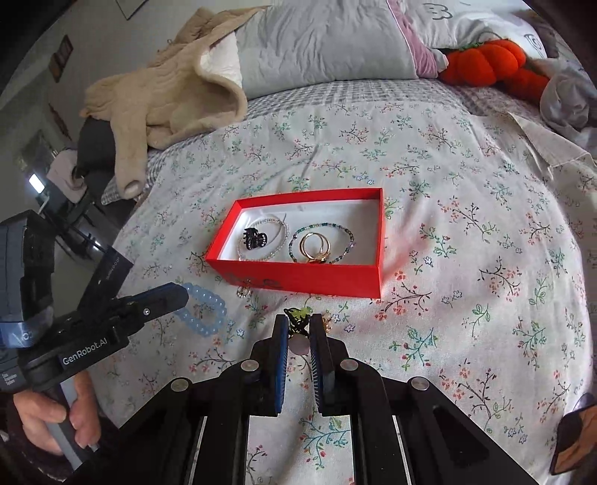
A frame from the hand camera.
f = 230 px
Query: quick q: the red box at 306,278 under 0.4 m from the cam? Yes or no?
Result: Yes.
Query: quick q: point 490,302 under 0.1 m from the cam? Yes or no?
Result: No.
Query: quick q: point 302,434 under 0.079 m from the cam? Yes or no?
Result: No.
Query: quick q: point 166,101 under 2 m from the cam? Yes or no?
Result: Yes.
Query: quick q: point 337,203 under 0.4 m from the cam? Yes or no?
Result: Yes.
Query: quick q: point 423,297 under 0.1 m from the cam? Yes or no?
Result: No.
